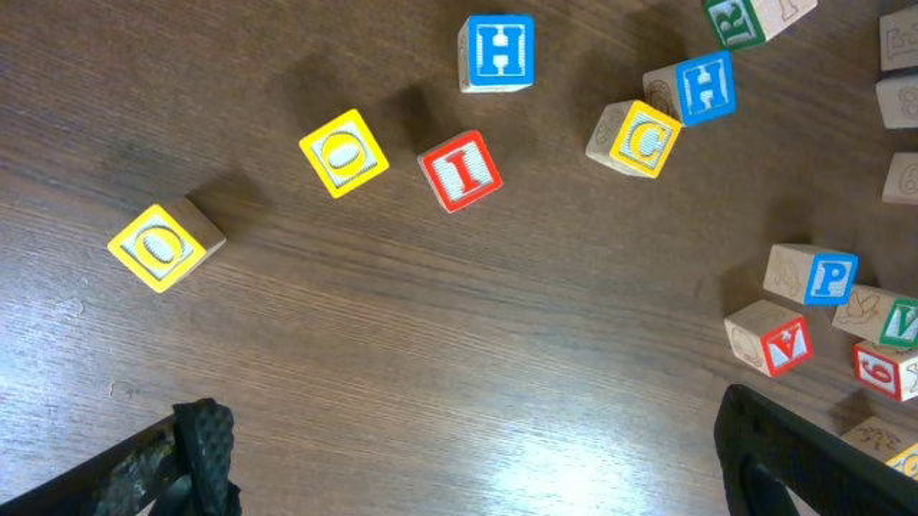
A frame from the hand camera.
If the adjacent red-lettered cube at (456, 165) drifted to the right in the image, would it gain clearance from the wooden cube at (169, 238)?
yes
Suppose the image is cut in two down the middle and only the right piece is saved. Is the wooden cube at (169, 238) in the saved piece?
no
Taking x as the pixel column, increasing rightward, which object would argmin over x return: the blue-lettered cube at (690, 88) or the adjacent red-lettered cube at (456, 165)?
the adjacent red-lettered cube
